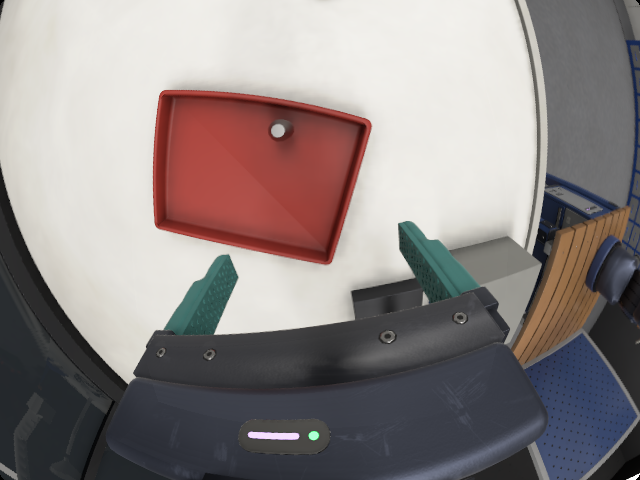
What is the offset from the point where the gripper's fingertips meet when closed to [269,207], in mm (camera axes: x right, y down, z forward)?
(-72, -57, 200)

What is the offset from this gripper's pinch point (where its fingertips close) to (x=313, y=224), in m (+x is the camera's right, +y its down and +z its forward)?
(-0.006, -0.031, 0.214)

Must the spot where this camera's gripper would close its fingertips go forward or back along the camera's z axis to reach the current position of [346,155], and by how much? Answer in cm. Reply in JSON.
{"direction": "forward", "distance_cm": 16.6}

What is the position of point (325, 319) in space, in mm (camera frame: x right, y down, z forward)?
(11, 161, 467)

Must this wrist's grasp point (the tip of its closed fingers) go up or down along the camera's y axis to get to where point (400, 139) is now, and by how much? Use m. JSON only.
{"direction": "up", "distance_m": 0.153}

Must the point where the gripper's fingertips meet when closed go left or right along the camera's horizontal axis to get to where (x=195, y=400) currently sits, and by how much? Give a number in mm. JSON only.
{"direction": "left", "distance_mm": 27}

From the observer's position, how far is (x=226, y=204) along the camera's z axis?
0.35 m

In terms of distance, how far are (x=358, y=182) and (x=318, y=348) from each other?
0.31 metres

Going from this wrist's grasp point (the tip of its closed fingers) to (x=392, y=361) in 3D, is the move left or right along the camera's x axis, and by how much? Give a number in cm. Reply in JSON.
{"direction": "right", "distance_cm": 2.1}

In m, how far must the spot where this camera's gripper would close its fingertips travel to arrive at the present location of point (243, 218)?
0.24

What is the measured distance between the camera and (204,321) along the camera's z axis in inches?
4.20

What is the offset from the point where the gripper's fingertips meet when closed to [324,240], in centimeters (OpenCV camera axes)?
(1.1, -0.7, 22.6)

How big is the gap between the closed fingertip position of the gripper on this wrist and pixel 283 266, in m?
0.26

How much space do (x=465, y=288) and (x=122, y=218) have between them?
1.726 ft

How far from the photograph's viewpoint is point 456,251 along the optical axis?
387 millimetres

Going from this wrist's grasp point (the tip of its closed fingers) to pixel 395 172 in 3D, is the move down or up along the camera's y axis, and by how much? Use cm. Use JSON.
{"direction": "up", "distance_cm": 10.8}

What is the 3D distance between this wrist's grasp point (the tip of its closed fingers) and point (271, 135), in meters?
0.17

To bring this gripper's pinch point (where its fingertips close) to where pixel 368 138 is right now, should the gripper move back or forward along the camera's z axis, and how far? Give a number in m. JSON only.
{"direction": "forward", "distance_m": 0.129}

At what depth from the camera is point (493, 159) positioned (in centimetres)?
31.8

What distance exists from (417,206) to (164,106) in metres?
0.41
